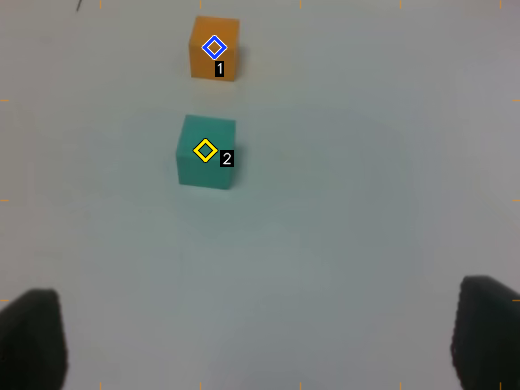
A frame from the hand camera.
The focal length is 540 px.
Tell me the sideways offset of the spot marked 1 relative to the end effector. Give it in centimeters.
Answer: left 0.9 cm
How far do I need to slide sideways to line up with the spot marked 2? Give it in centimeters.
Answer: left 1.6 cm
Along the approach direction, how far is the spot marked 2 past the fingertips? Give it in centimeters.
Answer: 28.1 cm
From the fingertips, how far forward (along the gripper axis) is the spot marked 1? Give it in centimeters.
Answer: 38.7 cm
